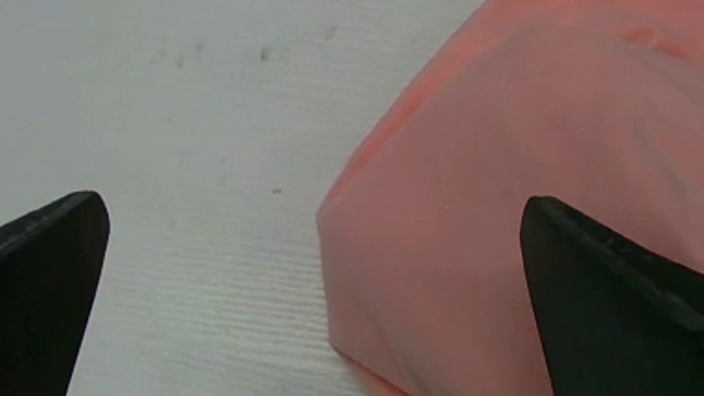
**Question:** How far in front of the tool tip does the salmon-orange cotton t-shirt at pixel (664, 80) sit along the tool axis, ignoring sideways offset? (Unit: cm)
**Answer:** 4.7 cm

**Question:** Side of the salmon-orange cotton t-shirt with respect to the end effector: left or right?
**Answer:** Right

